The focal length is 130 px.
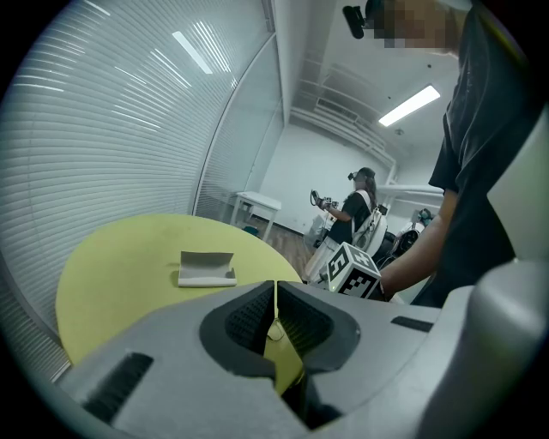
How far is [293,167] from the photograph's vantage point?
2.82 metres

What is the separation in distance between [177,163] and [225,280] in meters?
0.69

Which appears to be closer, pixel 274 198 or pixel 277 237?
pixel 277 237

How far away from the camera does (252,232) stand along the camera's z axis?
186.2cm

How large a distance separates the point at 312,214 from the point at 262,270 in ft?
9.15

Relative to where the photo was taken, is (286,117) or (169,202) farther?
(286,117)

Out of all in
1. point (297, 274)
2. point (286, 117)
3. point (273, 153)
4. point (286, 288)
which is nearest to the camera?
point (286, 288)

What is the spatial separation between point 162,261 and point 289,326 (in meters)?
0.41

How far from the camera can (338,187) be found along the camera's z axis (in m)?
2.83

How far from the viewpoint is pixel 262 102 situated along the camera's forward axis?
1151mm

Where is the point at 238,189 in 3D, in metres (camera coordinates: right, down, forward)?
(-0.473, -0.386, 1.657)

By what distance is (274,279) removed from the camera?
45.0cm

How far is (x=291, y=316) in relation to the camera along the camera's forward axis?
84 mm

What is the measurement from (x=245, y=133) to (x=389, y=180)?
3.13 m

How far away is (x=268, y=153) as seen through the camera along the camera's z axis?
7.618ft

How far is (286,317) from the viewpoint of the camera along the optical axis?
90 mm

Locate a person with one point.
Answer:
(354,210)

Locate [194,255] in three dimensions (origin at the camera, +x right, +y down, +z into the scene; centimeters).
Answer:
(-23.4, 11.2, 34.0)
